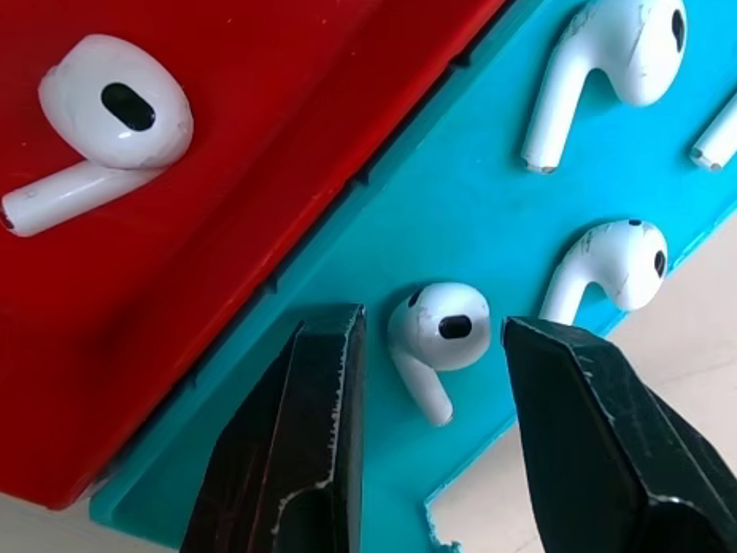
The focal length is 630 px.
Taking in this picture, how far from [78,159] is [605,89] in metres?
0.08

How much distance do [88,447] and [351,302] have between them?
0.144 feet

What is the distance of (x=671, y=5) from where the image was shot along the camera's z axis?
8.3 centimetres

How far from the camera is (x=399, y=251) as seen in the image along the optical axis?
0.330 ft

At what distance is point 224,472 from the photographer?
2.51 inches

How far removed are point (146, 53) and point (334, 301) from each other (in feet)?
0.14

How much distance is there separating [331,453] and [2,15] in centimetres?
6.8

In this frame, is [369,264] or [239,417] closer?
[239,417]

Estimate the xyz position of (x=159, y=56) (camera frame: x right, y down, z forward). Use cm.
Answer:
(-2.8, -3.0, 8.6)

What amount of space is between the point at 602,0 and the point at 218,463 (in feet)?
0.25

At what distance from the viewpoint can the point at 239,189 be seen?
0.317 feet

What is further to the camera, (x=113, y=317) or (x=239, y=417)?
(x=113, y=317)

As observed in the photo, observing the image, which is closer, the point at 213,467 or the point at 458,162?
the point at 213,467

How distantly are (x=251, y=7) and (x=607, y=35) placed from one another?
1.92 inches

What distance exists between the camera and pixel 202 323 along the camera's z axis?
8.6 cm

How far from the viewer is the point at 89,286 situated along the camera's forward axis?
0.327 feet

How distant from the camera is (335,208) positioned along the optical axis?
0.304ft

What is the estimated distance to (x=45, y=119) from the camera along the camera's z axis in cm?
8.7

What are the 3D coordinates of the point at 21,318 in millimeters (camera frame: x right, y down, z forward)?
(-53, 6, 98)

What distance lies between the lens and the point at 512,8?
0.09m

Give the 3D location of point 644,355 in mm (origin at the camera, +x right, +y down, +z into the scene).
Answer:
(60, 17, 133)
